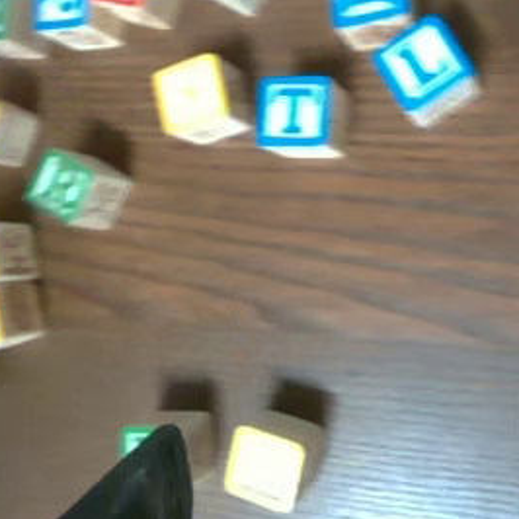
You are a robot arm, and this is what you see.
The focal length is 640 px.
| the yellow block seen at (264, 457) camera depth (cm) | 26.5 |
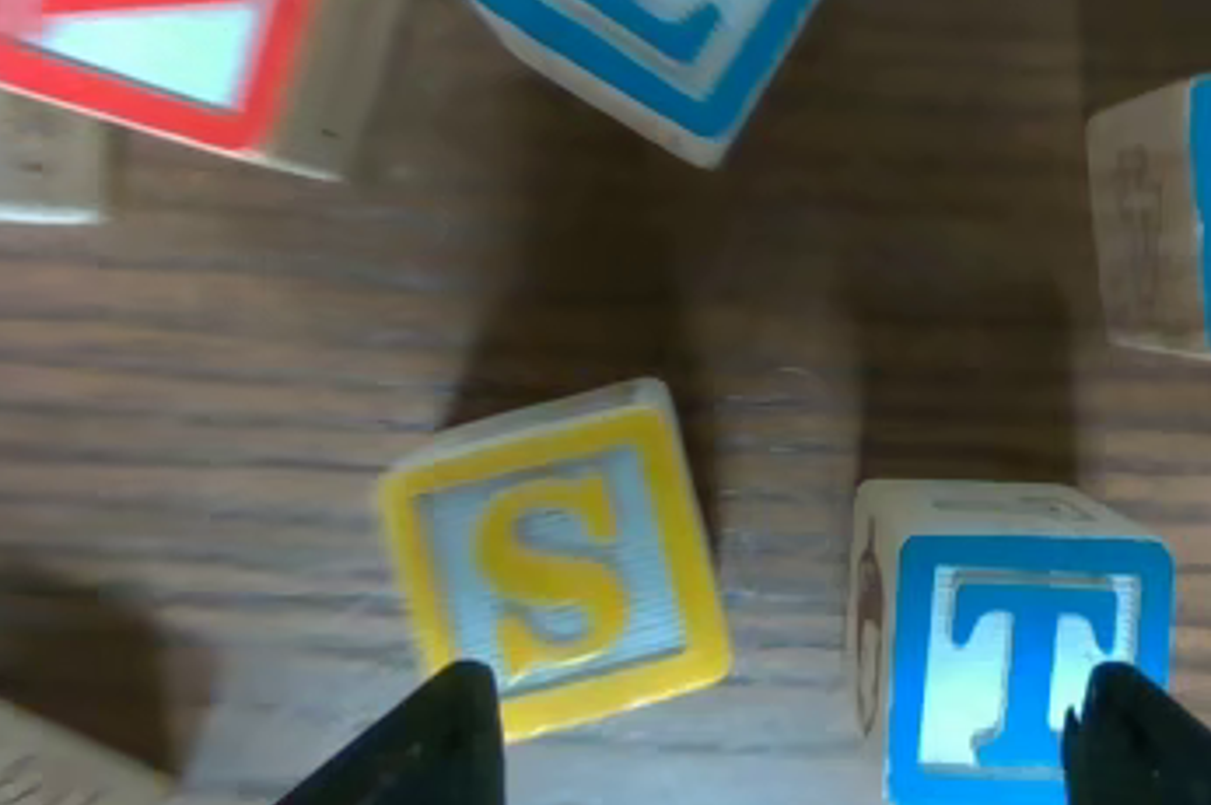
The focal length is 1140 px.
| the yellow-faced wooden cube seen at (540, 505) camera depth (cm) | 11.5 |
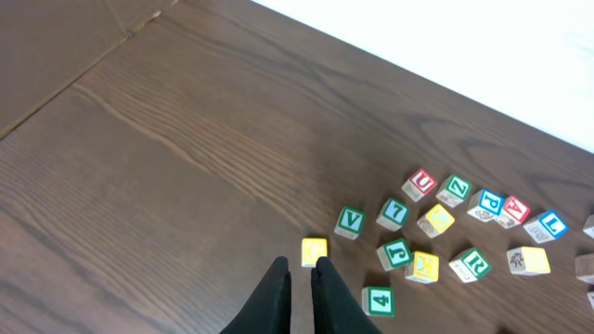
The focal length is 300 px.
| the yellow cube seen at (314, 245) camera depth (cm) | 37.2 |
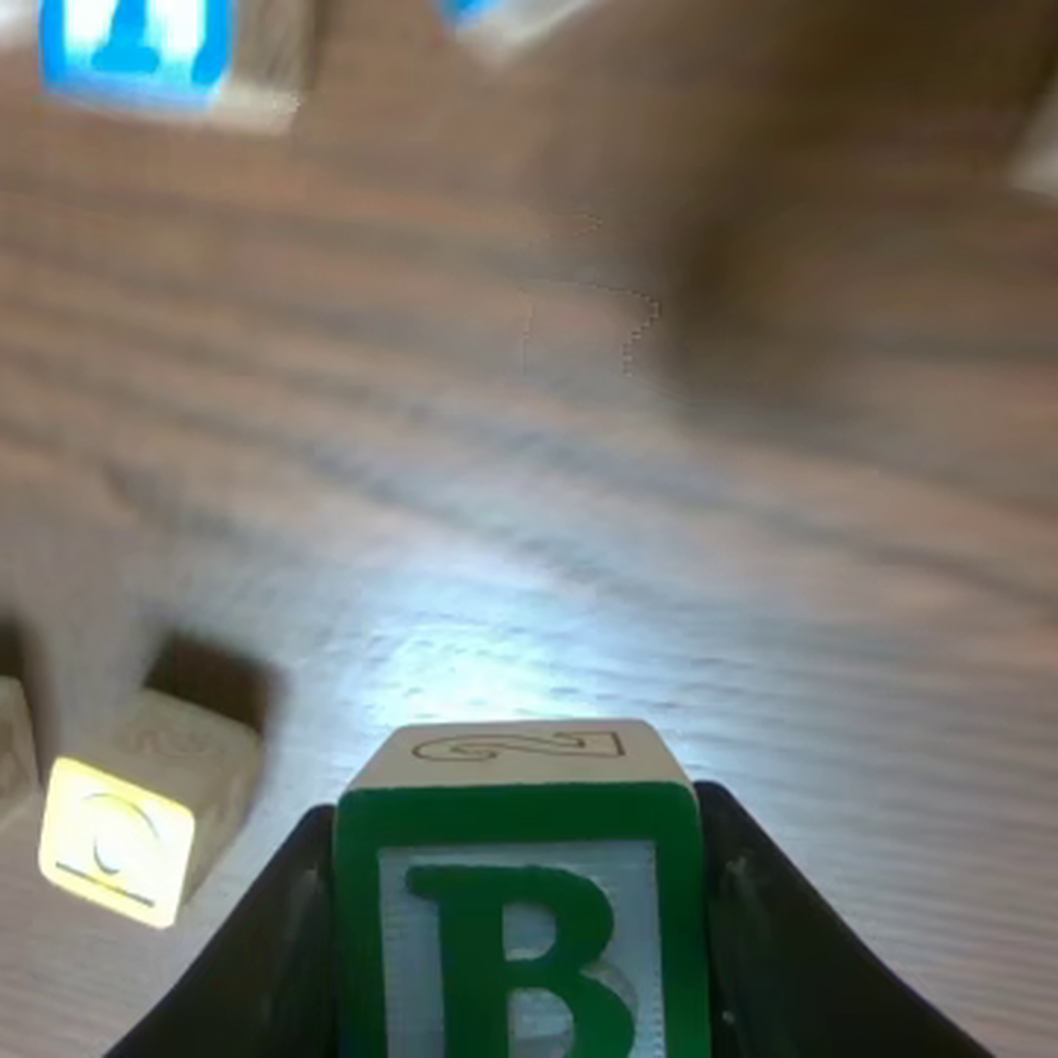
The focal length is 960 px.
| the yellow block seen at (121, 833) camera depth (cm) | 18.3 |
